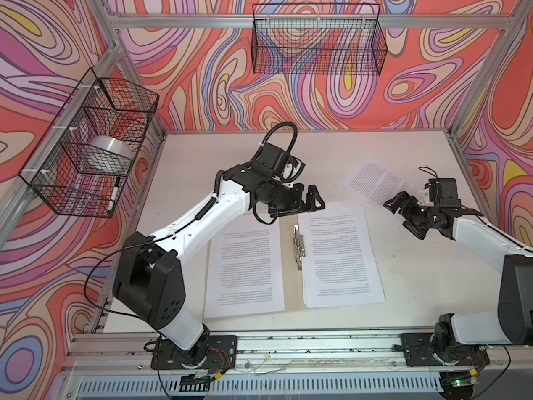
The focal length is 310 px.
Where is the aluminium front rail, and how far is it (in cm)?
(410, 366), 73.2 cm
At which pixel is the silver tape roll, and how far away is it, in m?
(106, 154), 0.711 m
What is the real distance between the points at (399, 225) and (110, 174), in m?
0.833
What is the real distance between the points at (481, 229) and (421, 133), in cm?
73.8
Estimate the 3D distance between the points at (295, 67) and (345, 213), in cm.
52.8
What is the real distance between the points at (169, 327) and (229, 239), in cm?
41.3
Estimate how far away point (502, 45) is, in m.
0.978
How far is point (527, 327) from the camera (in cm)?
43.2
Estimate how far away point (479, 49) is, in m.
1.021
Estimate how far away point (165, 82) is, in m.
1.097
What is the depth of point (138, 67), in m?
1.041
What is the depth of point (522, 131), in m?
0.905
